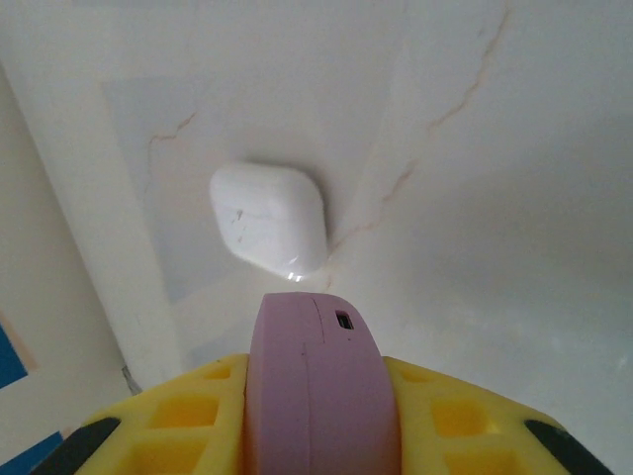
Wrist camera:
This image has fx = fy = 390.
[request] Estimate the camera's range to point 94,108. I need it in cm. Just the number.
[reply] 30.1
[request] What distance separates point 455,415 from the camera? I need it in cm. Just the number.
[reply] 7.0
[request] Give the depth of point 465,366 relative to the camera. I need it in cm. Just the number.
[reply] 12.7
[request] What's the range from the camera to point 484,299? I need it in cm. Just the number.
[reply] 11.3
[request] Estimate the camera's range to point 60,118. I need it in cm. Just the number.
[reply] 38.8
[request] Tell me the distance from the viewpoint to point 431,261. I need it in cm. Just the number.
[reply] 12.2
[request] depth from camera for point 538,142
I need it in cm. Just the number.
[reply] 8.8
